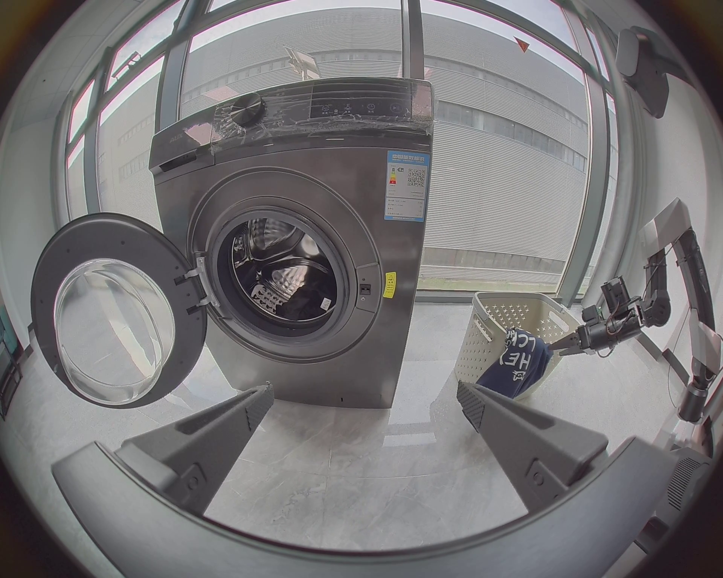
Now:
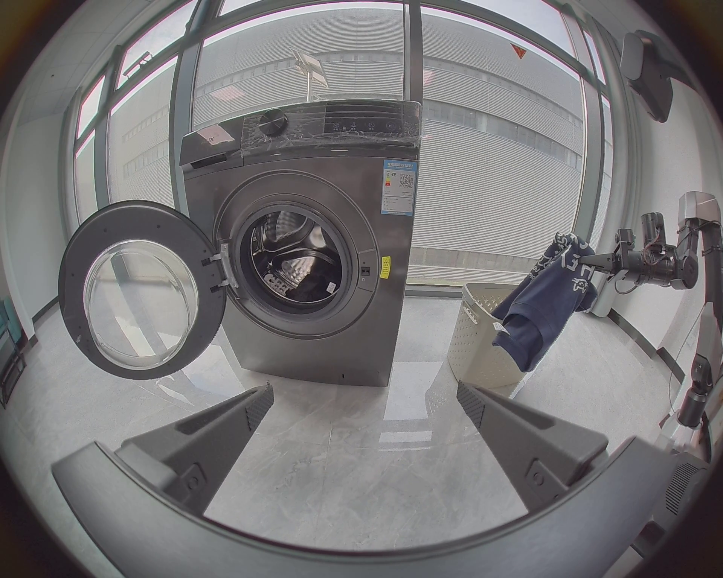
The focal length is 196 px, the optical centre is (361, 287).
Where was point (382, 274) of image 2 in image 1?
[386, 293]
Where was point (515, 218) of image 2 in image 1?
[521, 218]
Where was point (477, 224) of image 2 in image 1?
[482, 225]
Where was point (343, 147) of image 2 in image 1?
[336, 136]
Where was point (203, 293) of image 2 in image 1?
[179, 316]
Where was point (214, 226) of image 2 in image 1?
[187, 237]
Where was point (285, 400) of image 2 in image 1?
[279, 424]
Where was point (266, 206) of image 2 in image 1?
[243, 213]
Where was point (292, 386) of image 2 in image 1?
[287, 408]
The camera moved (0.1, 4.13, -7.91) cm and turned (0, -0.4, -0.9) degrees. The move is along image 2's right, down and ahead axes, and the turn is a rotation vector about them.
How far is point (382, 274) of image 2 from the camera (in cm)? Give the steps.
In image 1: (386, 293)
Lens distortion: small
With the camera's turn undone = (386, 293) rotated by (0, 0.4, 0.9) degrees = (387, 293)
Parallax in y = 293 − 274 = 19 px
Pixels from centre = 293 − 287 = 6 px
Depth = (focal length × move down − pixels from centre × move ahead) / parallax = (196 × 4.13 − 6 × (-7.91)) / 19 = (809.48 − (-47.46)) / 19 = 856.94 / 19 = 45.1 cm
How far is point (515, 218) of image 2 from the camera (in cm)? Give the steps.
In image 1: (521, 218)
Lens distortion: too large to triangulate
Depth ≈ 107.2 cm
